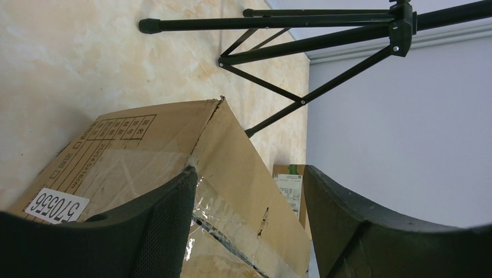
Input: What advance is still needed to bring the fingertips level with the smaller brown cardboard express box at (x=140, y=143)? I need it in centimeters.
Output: 3.4cm
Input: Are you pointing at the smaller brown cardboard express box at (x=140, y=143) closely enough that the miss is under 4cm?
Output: No
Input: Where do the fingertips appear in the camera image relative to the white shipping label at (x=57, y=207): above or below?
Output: Above
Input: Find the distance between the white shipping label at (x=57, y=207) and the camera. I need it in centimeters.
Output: 18.6cm
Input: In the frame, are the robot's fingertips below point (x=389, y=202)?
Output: No
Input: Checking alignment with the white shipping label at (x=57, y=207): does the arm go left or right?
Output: Left
